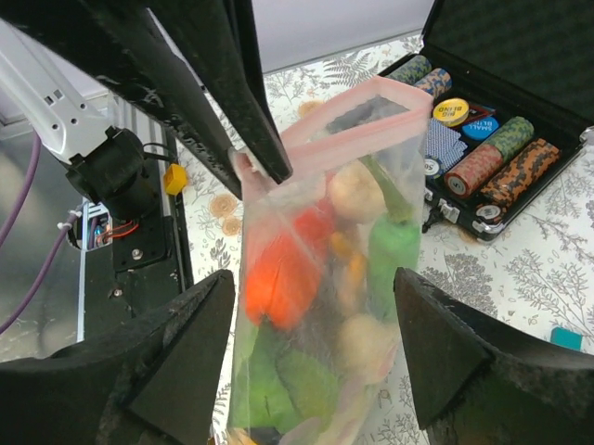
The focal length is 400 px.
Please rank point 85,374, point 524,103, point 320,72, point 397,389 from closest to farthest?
point 85,374
point 397,389
point 524,103
point 320,72

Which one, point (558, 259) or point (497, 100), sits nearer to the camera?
point (558, 259)

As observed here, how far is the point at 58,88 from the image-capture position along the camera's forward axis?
40.3 cm

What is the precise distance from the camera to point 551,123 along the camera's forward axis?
1.691 ft

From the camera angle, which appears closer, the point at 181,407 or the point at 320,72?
the point at 181,407

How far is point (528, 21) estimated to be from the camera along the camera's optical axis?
52.7cm

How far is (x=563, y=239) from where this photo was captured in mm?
464

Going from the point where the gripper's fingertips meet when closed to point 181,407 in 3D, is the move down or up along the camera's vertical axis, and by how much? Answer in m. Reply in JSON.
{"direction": "down", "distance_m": 0.023}

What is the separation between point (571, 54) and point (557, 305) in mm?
326

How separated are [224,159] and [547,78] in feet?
1.85

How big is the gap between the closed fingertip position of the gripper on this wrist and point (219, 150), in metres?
0.06

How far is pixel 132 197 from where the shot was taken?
21.06 inches

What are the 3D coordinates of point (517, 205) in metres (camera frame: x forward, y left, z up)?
(0.462, -0.261, 0.020)

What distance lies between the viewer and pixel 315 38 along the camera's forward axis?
0.79 m

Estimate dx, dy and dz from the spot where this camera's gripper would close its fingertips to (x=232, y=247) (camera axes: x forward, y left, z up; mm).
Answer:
(380, 90, -13)

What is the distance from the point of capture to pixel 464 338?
0.08 meters

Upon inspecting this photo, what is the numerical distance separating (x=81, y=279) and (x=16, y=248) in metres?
0.13

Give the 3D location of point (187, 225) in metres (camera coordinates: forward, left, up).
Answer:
(0.560, 0.151, -0.005)

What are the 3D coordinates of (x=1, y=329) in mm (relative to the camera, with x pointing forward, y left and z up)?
(504, 363, -132)

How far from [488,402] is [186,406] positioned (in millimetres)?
68

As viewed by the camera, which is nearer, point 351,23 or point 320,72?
point 320,72

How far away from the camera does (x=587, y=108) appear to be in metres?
0.50

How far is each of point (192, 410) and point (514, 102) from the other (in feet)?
1.97

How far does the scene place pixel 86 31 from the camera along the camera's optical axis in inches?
3.80

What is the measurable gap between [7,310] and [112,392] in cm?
58.4

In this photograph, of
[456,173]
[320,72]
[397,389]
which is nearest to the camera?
[397,389]

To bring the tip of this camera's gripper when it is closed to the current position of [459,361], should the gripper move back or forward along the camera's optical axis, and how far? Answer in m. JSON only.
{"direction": "back", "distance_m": 0.069}
